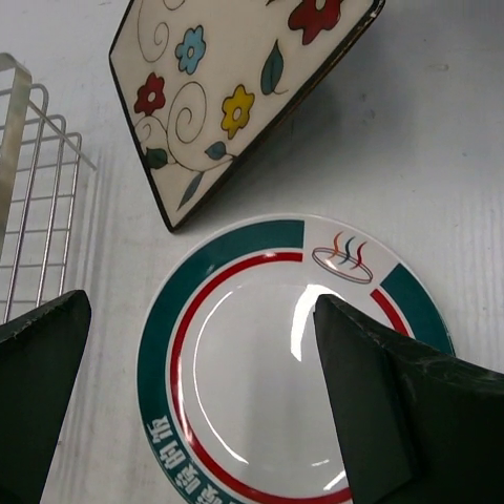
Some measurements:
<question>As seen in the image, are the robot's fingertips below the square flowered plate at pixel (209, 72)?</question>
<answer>Yes.</answer>
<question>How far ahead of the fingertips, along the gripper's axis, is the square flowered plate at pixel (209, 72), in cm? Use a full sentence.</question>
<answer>Along where the gripper points, the separation between its tips and the square flowered plate at pixel (209, 72) is 21 centimetres.</answer>
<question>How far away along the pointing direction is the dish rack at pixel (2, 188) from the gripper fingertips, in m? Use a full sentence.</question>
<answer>Projected onto the approach axis, the distance from the fingertips to the dish rack at pixel (2, 188) comes to 0.11 metres.</answer>
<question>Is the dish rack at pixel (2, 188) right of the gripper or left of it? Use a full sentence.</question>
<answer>The dish rack at pixel (2, 188) is positioned to the gripper's left.</answer>
